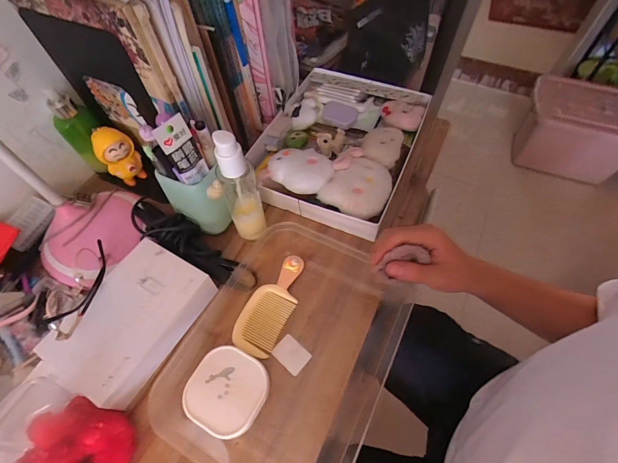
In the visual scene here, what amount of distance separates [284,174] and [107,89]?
251 mm

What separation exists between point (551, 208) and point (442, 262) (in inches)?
65.42

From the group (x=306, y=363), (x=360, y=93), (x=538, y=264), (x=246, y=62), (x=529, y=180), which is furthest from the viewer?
(x=538, y=264)

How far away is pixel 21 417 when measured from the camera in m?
0.309

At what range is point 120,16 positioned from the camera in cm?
29.9

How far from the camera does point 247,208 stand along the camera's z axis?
419 mm

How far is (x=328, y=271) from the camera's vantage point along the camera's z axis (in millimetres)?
428

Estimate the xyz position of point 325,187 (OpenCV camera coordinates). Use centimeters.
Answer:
(2.3, -6.1, 44.0)

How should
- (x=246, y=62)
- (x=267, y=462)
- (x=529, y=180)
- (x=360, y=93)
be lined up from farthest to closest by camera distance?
(x=529, y=180) > (x=360, y=93) > (x=246, y=62) > (x=267, y=462)

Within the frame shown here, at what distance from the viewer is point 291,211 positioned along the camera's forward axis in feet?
1.588

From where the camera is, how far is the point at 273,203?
48.5 centimetres

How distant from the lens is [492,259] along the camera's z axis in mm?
1789

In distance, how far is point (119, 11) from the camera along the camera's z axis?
297 mm

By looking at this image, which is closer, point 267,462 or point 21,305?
point 267,462

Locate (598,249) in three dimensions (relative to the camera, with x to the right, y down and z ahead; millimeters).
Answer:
(1500, 96, 1651)

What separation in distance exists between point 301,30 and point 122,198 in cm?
51.3

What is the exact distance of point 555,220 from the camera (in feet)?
5.385

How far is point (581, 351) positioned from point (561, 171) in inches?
63.50

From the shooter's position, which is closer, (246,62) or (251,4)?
(251,4)

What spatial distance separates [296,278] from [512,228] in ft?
5.542

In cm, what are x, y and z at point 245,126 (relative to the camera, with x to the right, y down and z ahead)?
(-11.0, -18.1, 54.8)

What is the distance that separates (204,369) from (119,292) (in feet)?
0.448

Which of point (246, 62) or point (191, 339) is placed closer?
point (191, 339)
